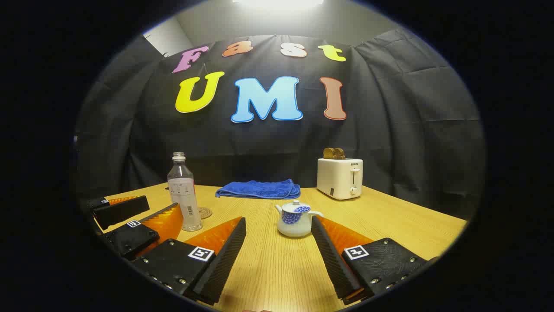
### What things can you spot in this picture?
I can see a clear bottle, a blue towel, a small teapot, a toaster with bread in it, black and orange grippers, and colorful letters on a black curtain.

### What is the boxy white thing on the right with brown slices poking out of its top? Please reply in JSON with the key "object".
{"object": "toaster"}

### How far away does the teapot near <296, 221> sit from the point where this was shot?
9.2 inches

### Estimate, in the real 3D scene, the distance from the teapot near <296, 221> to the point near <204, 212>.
11.0 inches

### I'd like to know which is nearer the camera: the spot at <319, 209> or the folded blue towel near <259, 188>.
the spot at <319, 209>

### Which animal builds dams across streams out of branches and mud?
A beaver

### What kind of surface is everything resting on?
The things are resting on a light wooden table.

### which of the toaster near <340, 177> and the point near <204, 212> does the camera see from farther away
the toaster

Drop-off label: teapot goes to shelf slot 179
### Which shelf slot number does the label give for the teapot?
The label gives shelf slot 179 for the teapot.

